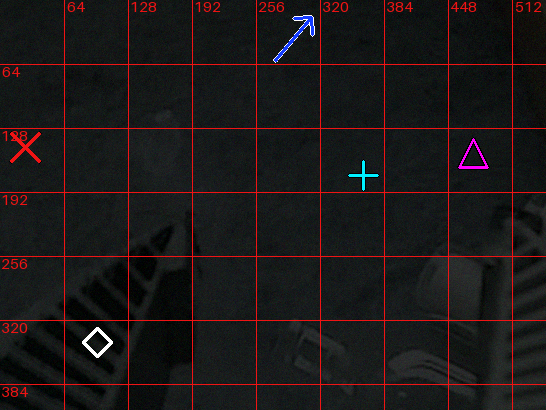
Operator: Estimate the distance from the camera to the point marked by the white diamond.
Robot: 109mm.
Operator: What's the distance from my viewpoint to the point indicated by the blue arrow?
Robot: 299mm.
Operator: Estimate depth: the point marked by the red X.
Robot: 285mm.
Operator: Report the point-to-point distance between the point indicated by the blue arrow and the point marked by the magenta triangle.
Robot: 73mm.
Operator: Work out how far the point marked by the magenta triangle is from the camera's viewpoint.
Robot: 260mm.
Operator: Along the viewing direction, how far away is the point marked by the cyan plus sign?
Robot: 261mm.
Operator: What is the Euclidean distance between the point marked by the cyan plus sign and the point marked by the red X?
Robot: 105mm.
